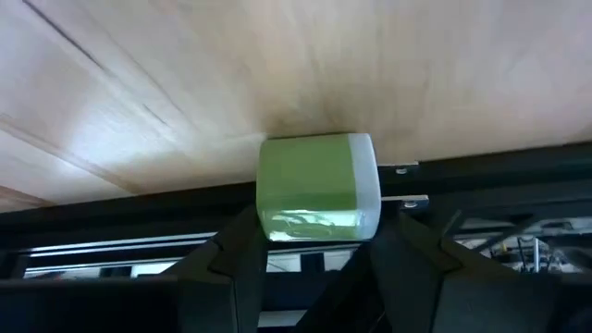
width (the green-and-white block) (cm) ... 3.6
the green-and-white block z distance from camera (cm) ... 8.7
